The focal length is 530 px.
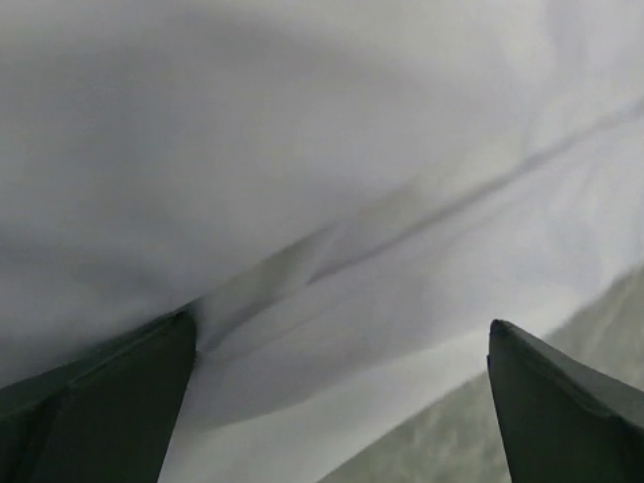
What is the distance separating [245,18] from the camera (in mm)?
133

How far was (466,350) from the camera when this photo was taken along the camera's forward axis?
0.233 m

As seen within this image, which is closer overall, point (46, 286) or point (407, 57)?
point (46, 286)

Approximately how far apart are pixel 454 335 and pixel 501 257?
0.129 feet

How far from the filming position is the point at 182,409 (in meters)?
0.163

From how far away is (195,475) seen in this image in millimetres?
175

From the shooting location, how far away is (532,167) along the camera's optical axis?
213 mm

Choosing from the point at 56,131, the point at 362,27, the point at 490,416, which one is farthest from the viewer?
the point at 490,416

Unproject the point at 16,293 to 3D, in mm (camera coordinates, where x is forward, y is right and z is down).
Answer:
(127, -71, 12)

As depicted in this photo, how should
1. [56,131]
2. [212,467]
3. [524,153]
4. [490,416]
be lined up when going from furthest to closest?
[490,416]
[524,153]
[212,467]
[56,131]

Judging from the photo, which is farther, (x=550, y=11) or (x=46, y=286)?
(x=550, y=11)

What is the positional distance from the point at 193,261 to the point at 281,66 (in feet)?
0.188

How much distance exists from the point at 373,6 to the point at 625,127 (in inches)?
6.16

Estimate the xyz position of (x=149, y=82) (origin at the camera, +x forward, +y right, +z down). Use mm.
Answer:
(127, -40, -37)

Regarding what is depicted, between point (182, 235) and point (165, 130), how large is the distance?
1.11 inches

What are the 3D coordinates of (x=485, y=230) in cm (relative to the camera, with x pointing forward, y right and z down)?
(21.1, 6.6, -0.5)

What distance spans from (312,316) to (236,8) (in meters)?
0.095

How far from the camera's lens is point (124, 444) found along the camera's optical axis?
0.369ft

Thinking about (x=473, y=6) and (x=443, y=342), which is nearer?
(x=473, y=6)

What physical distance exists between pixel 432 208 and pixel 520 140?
1.90 inches

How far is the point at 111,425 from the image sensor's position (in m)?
0.106

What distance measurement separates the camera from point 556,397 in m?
0.093

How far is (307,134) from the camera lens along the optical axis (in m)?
0.153
